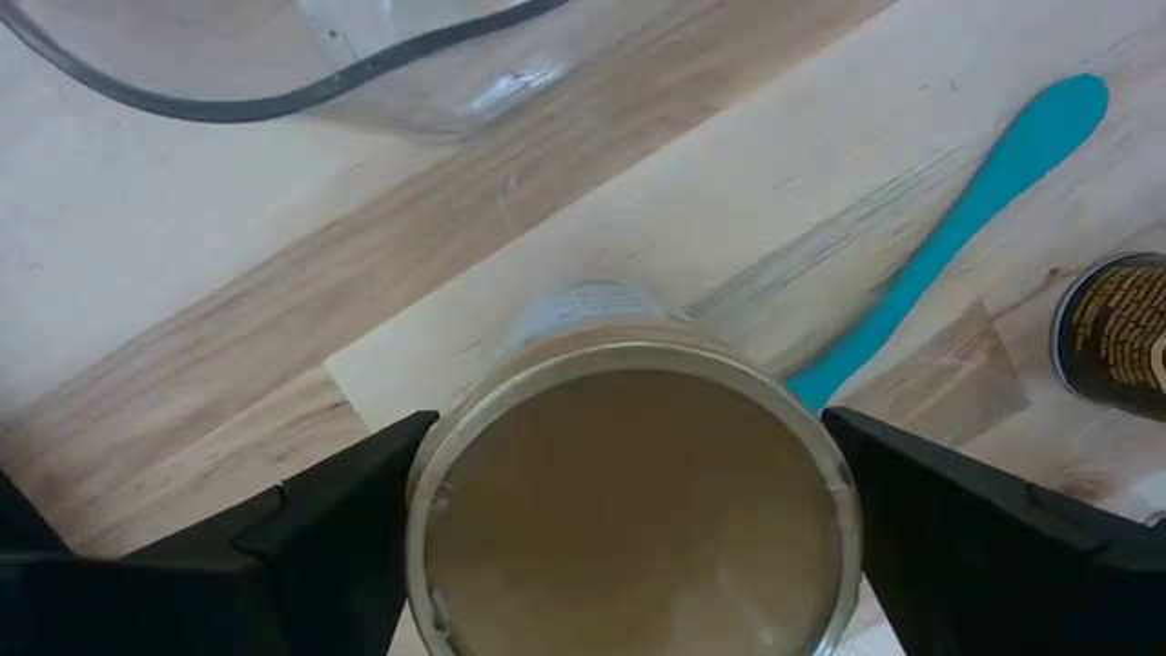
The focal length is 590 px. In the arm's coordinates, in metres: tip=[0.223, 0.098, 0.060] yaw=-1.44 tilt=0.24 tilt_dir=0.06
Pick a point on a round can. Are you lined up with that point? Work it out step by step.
Round can: pixel (634, 492)
Where the gripper would land: (641, 436)
Gap right in the picture ~ -0.004 m
Gap up in the picture ~ 0.002 m
Picture right, in the arm's axes = (cos(yaw), sin(yaw)) = (cos(-1.44), sin(-1.44)) = (0.130, -0.991)
Picture up, in the arm's axes = (-sin(yaw), cos(yaw)) = (0.991, 0.130)
Move = gap right * picture right + gap up * picture up = -0.004 * (0.130, -0.991) + 0.002 * (0.991, 0.130) = (0.001, 0.004) m
Goal = tip + move = (0.223, 0.098) + (0.001, 0.004) = (0.224, 0.102) m
Length of the move = sqrt(0.001**2 + 0.004**2) = 0.004 m
Lined up (within 0.02 m)? 0.004 < 0.02, so yes
